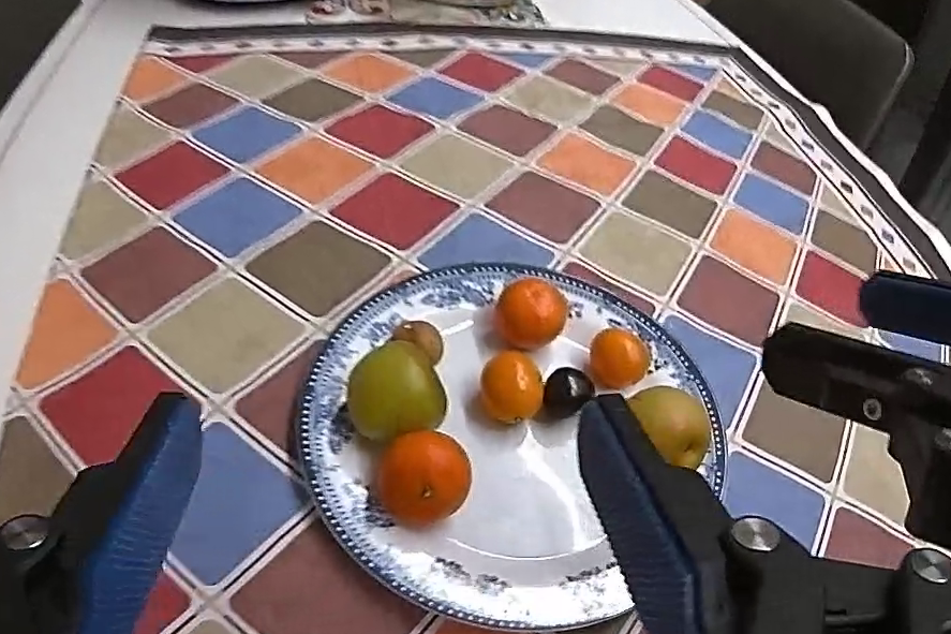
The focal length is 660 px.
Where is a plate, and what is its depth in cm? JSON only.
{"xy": [524, 557], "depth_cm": 26.3}
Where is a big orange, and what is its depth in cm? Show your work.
Position in the image: (424, 475)
Edges: (375, 478), (471, 478)
Apparent size = 471 - 375 = 96 px
Physical size ≈ 4.1 cm
Distance from the camera = focal length * physical size / apparent size = 660 * 4.1 / 96 = 28.2 cm
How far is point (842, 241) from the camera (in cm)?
45.9
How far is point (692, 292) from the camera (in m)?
0.404
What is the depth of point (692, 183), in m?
0.504
